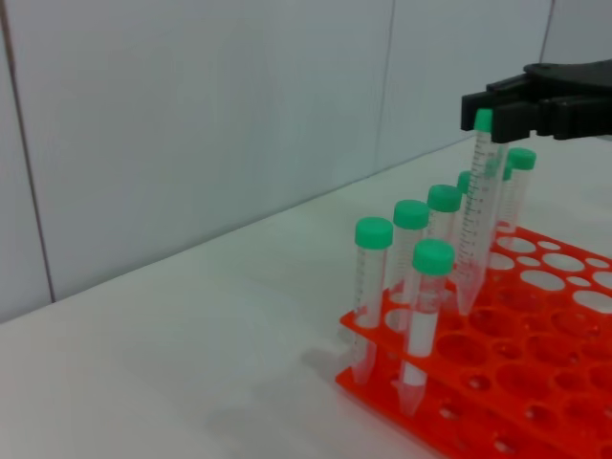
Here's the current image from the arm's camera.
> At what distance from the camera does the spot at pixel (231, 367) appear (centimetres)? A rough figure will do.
approx. 38 cm
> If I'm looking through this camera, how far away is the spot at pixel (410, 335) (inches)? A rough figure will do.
approx. 13 in
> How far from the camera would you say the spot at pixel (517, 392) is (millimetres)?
approx. 329 mm
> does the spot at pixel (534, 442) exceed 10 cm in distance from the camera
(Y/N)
Y
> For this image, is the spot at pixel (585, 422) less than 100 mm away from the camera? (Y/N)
N
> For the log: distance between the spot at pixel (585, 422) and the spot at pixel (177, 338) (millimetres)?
approx. 257 mm
